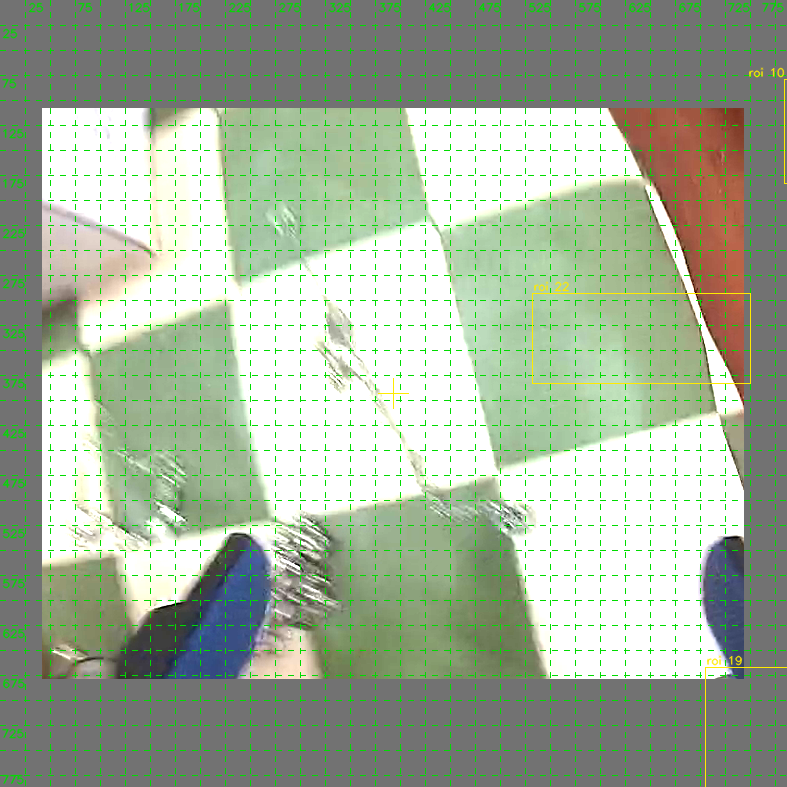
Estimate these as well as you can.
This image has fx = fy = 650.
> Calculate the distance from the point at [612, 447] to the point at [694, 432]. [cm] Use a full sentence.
The 3D distance between the point at [612, 447] and the point at [694, 432] comes to 2.4 cm.
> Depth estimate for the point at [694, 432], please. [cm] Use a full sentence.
In camera coordinates, the point at [694, 432] has a depth of 16.7 cm.
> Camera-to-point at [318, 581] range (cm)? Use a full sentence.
The camera's distance to the point at [318, 581] comes out to 19.8 cm.
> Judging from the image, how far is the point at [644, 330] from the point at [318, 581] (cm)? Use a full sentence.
The distance from the point at [644, 330] to the point at [318, 581] is 12.5 cm.
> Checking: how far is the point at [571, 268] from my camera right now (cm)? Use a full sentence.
Along the camera's viewing axis, the point at [571, 268] is 18.0 cm out.
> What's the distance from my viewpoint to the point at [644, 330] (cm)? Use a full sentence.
The point at [644, 330] appears at a camera distance of 17.3 cm.
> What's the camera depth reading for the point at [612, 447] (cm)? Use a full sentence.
From where the picture was taken, the point at [612, 447] is about 17.4 cm away.
